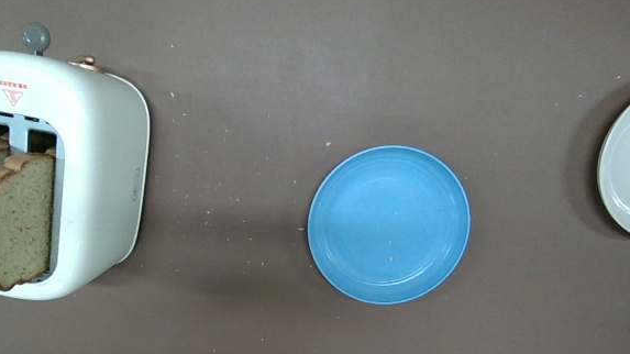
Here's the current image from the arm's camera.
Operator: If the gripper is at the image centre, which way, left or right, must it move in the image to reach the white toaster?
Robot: left
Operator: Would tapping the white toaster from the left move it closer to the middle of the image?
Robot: yes
